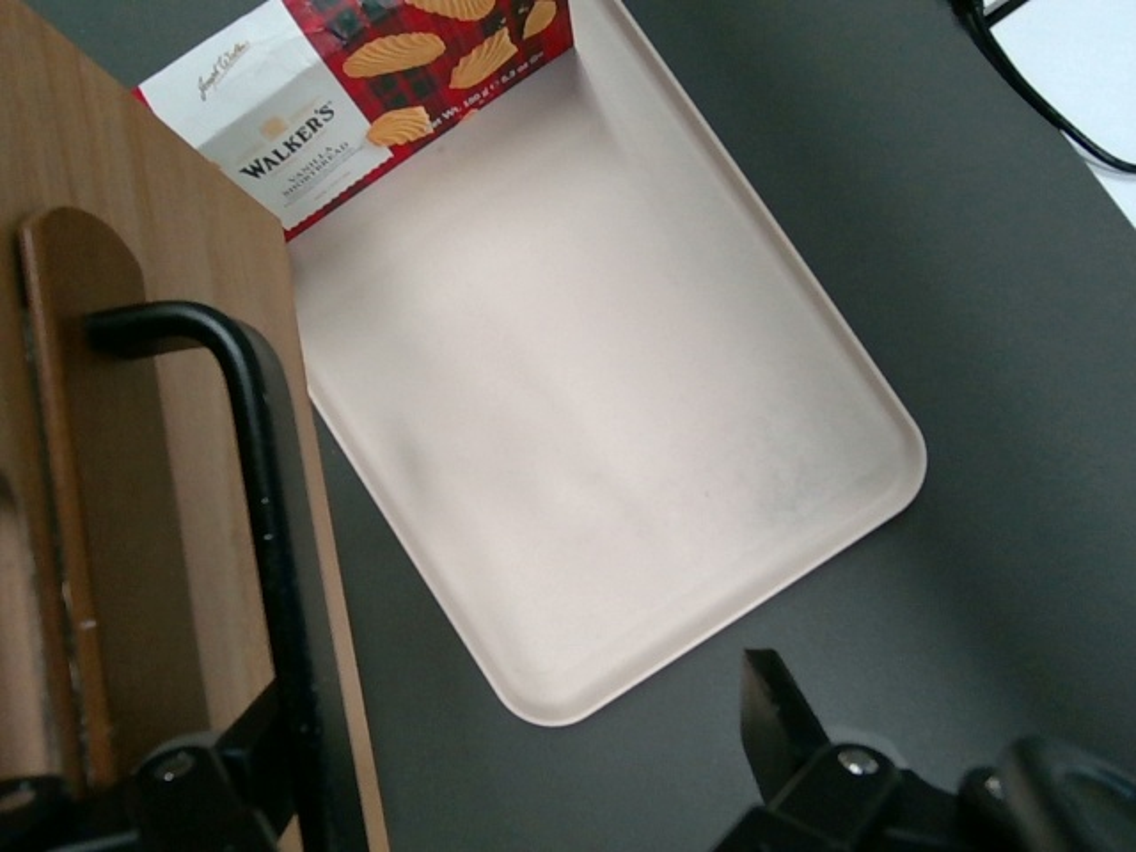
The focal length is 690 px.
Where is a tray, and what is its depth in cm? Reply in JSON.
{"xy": [613, 418], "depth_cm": 38.1}
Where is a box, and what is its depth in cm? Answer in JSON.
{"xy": [309, 96], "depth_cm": 30.9}
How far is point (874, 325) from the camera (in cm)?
37.6
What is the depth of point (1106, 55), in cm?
37.3
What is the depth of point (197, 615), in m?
0.15
